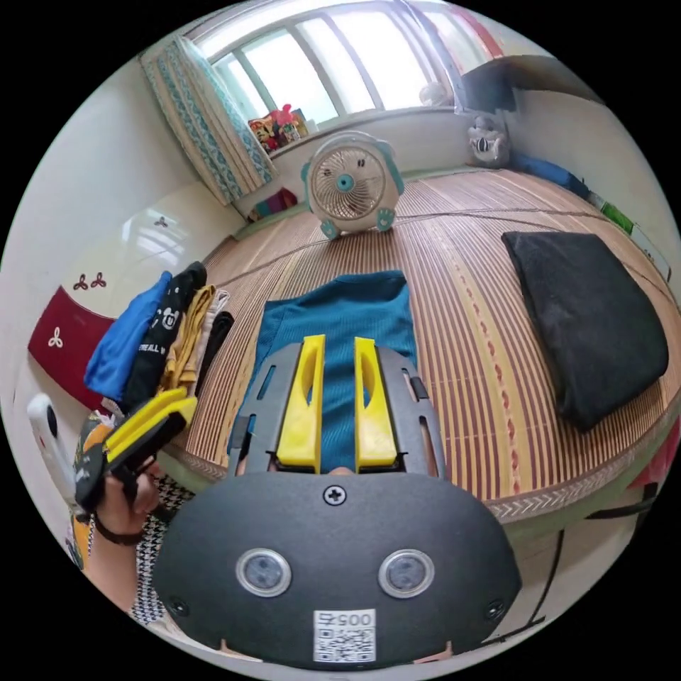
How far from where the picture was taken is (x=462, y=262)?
347mm

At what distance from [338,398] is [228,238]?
1.647 m

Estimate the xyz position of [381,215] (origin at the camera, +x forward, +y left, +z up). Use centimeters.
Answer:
(49.9, -10.9, 37.1)

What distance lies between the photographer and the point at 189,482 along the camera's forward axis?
0.300 meters

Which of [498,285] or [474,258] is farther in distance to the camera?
[474,258]

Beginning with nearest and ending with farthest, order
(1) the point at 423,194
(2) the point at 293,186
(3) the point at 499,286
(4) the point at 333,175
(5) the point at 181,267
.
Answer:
1. (3) the point at 499,286
2. (4) the point at 333,175
3. (1) the point at 423,194
4. (5) the point at 181,267
5. (2) the point at 293,186

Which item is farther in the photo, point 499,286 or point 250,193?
point 250,193

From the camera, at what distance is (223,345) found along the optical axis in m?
0.473

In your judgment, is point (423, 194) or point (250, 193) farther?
point (250, 193)

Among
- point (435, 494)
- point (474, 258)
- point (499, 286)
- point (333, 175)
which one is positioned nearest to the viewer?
point (435, 494)

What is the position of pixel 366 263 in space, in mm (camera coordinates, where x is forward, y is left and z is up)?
(460, -55, 196)

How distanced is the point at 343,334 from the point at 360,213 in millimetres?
439

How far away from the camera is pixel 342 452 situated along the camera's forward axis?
0.208 meters

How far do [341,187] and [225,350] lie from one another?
55.2 cm

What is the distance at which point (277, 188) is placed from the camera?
1260 mm

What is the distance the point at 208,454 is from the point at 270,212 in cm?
178.3

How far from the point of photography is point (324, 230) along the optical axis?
0.585 meters

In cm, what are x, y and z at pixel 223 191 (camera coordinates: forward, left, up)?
(117.6, 99.6, 126.6)

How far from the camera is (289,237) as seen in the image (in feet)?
2.745

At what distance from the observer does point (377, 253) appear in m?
0.474

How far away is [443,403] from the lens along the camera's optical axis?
22.6cm

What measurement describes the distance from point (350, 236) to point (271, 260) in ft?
1.087

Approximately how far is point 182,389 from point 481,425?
1.715 feet
